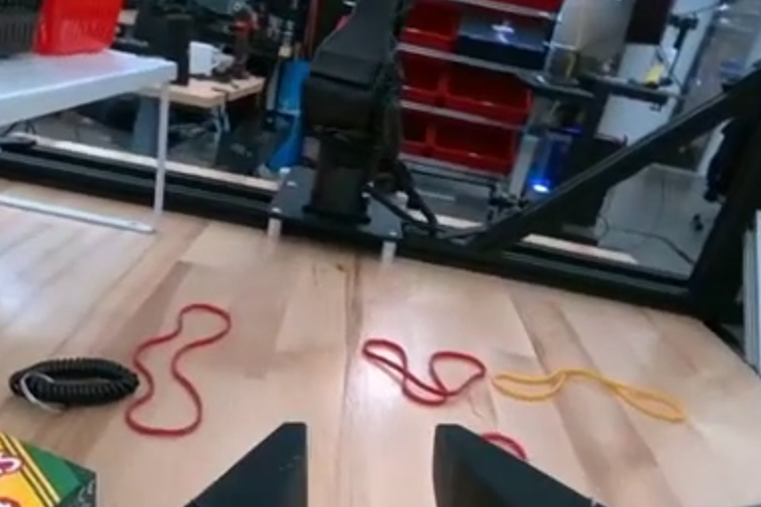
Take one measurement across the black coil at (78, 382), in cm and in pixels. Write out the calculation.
Actual size ≈ 6.0 cm
Edges: (8, 382), (138, 382)
Size in the image = 138 − 8 = 130 px
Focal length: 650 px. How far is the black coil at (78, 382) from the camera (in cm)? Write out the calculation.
Distance = focal length × actual size ÷ size in the image = 650 × 6.0 ÷ 130 = 30.0 cm
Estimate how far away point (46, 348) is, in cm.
35.8
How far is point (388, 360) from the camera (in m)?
0.414
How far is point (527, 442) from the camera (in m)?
0.362
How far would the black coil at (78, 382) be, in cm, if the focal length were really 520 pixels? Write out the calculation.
Distance = focal length × actual size ÷ size in the image = 520 × 6.0 ÷ 130 = 24.0 cm
